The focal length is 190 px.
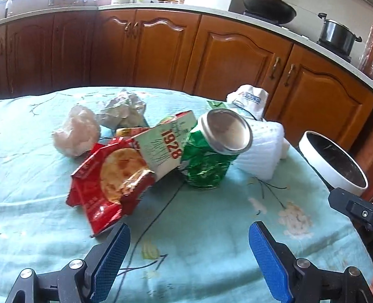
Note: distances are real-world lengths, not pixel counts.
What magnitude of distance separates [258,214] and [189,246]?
0.324ft

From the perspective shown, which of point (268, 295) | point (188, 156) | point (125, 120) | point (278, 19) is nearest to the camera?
point (268, 295)

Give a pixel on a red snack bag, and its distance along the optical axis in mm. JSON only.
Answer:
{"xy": [111, 182], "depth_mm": 172}

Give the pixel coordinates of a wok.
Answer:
(268, 7)

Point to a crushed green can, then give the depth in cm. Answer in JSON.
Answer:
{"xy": [212, 151], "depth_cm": 19.5}

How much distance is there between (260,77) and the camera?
0.811 metres

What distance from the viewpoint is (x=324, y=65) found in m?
0.612

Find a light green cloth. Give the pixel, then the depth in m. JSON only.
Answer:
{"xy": [186, 273], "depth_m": 0.146}

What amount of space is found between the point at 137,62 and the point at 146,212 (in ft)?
3.899

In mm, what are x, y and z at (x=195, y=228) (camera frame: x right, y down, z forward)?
(9, 78, 185)

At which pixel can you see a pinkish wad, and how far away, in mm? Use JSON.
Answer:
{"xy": [77, 132], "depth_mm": 220}

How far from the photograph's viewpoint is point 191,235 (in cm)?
17.8

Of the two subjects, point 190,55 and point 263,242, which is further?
point 190,55

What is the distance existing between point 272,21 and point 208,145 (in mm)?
1025

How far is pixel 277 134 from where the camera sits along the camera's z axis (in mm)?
235

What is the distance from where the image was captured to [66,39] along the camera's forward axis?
1.029m

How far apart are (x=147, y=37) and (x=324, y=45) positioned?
3.296 ft

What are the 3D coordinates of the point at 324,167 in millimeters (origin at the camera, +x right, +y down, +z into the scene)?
(263, 22, 301)

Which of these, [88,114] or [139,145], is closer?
[139,145]

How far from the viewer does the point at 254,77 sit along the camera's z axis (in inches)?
32.45

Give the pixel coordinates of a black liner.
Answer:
(334, 163)

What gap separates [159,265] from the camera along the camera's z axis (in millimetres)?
147

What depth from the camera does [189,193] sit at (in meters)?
0.222
